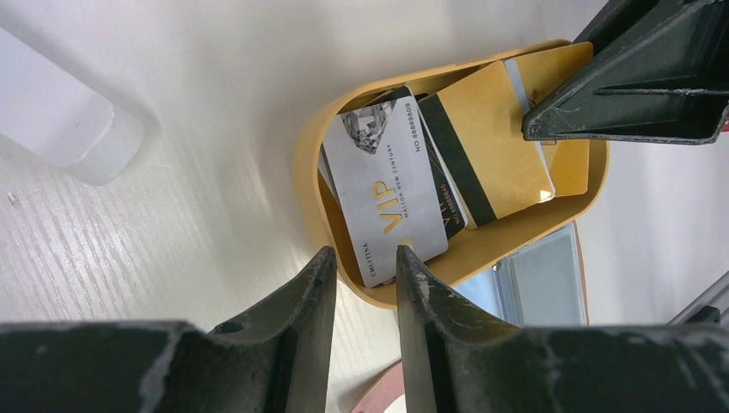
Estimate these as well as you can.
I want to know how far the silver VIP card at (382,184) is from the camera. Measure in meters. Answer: 0.184
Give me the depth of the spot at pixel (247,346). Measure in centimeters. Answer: 4.1
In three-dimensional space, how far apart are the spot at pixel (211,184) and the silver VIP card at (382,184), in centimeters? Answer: 8.0
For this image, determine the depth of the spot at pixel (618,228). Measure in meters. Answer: 0.314
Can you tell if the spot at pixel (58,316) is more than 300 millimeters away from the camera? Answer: No.
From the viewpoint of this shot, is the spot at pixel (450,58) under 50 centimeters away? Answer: Yes.
